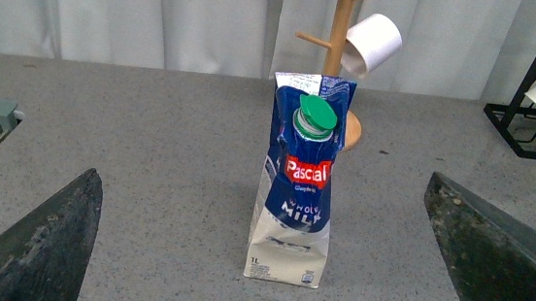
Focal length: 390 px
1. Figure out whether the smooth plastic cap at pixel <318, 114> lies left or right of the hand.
right
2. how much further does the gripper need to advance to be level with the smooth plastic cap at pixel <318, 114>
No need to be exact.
17 cm
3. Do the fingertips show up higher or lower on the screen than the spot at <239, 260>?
higher
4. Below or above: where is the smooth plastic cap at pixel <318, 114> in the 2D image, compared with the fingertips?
above
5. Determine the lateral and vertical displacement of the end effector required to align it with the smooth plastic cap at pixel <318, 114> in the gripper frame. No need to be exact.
6 cm to the right and 8 cm down
